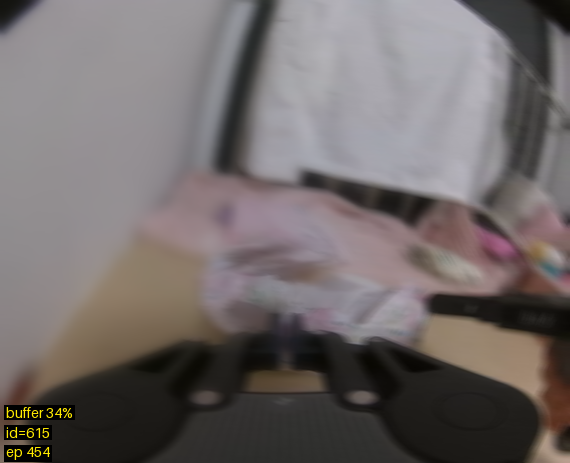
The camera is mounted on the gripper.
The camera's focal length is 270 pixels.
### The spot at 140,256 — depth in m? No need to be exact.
0.34 m

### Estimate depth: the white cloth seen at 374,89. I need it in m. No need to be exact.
0.52 m

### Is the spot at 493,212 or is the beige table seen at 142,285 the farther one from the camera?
The spot at 493,212

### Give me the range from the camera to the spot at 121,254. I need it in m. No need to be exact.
0.34 m

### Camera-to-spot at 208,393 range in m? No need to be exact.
0.06 m

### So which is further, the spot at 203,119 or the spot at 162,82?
The spot at 203,119

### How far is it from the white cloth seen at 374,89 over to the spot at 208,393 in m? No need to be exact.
0.68 m

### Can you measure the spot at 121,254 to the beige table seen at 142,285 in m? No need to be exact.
0.09 m

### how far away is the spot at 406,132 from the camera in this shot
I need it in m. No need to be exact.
0.57 m

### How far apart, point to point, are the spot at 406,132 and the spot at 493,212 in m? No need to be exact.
0.47 m

